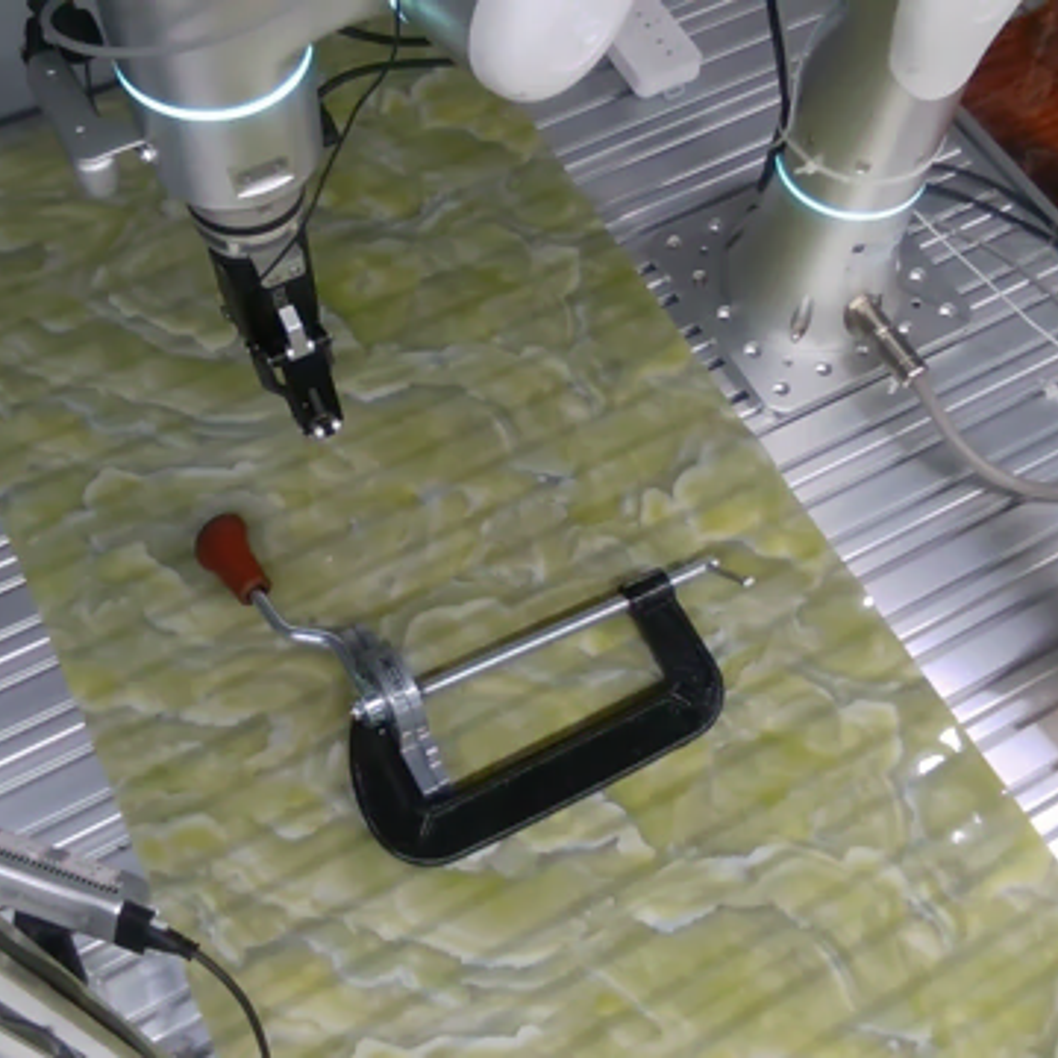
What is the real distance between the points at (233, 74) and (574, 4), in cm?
16.9
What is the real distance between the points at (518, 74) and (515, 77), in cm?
0.2
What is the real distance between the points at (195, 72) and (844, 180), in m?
0.57
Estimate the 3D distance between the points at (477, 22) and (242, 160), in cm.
15.9
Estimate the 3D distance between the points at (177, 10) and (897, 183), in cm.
62.4
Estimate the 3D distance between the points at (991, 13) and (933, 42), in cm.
4.6
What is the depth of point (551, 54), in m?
0.63
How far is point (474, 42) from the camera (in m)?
0.62
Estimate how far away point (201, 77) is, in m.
0.65
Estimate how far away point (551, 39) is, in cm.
62.1
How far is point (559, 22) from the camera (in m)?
0.62
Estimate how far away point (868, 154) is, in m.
1.02
